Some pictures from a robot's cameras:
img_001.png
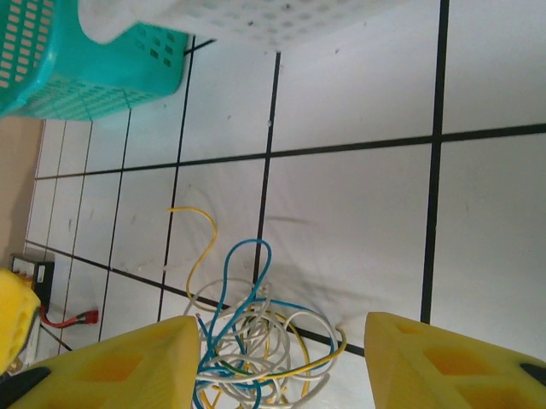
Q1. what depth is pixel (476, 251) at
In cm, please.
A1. 13.3 cm

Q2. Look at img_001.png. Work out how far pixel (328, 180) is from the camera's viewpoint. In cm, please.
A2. 18.2 cm

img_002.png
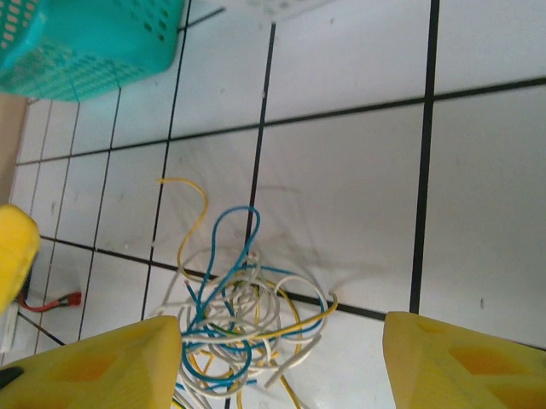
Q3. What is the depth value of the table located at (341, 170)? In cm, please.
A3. 17.4 cm

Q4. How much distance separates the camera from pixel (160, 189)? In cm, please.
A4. 27.2 cm

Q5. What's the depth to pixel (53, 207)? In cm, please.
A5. 40.4 cm

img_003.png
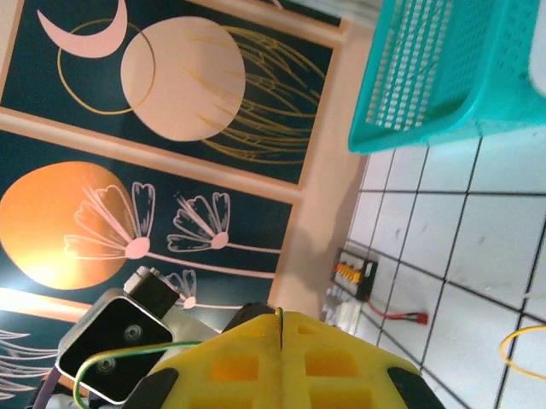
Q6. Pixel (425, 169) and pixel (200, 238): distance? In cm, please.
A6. 46.0 cm

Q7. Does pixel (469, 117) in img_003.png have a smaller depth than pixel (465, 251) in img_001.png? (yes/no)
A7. no

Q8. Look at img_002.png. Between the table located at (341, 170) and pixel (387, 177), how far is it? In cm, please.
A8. 2.5 cm

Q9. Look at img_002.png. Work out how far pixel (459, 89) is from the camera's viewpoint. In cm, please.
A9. 14.5 cm

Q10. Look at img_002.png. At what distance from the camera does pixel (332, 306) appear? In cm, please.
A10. 16.1 cm

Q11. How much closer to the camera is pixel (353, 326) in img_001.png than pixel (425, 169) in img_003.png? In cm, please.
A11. 30.2 cm

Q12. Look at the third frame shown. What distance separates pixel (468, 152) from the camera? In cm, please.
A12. 38.6 cm

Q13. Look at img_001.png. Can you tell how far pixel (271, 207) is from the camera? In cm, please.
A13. 20.6 cm

